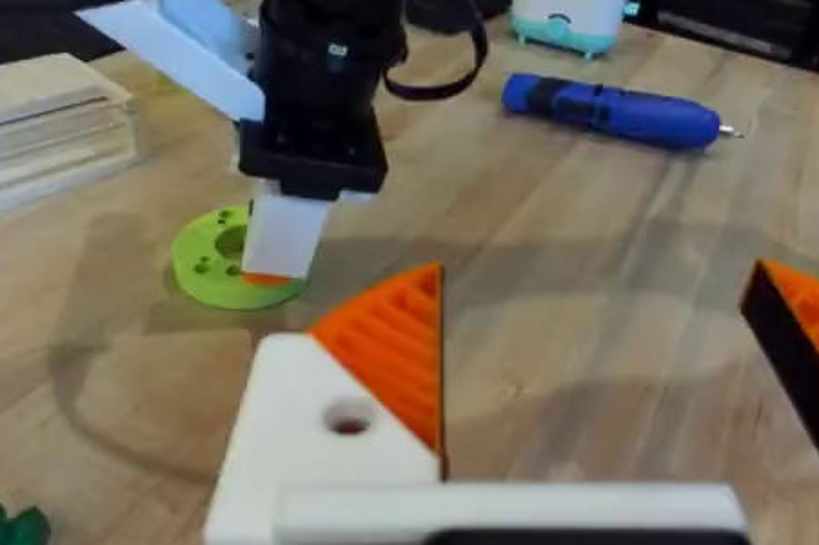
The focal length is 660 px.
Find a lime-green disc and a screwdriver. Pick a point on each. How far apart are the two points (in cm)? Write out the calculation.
Lime-green disc: pixel (211, 240), depth ≈ 41.6 cm
Screwdriver: pixel (667, 122), depth ≈ 60.6 cm
Difference across the image ≈ 37.0 cm
Depth difference = 60.6 - 41.6 = 19.0 cm
Straight-line distance = sqrt(difference across the image^2 + depth difference^2) = sqrt(37.0^2 + 19.0^2) = 41.6 cm
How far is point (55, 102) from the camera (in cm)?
47.5
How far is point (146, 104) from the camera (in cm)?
59.2
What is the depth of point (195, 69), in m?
0.268
